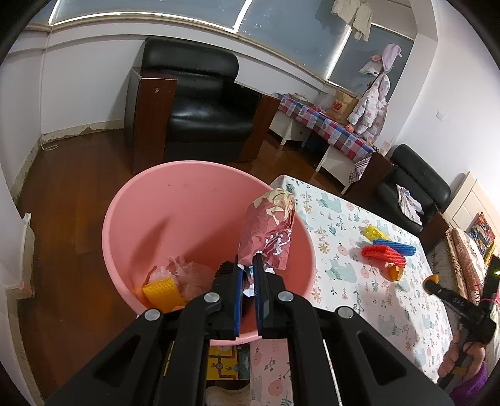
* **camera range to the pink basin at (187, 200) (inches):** 10.9
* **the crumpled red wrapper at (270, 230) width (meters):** 0.038
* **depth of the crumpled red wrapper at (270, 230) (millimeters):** 130
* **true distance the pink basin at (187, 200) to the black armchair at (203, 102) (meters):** 1.180
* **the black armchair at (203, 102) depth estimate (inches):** 45.8
